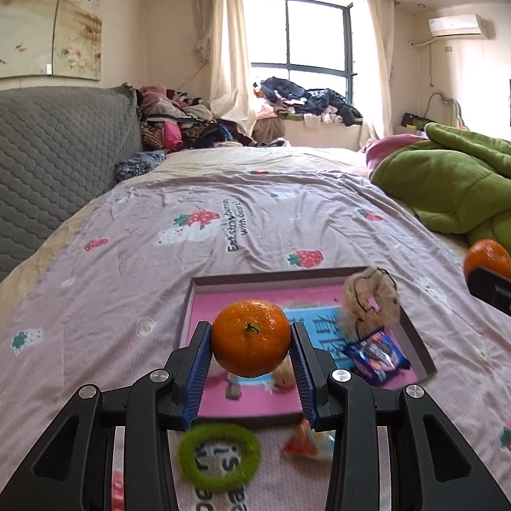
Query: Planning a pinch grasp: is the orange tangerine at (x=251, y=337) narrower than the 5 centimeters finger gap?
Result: Yes.
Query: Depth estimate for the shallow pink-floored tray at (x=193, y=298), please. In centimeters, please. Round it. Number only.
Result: 37
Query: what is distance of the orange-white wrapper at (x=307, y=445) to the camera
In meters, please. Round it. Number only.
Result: 0.17
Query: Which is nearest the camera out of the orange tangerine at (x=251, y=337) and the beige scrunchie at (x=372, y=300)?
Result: orange tangerine
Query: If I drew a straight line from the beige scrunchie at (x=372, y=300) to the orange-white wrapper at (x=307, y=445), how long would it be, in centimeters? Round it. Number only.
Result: 21
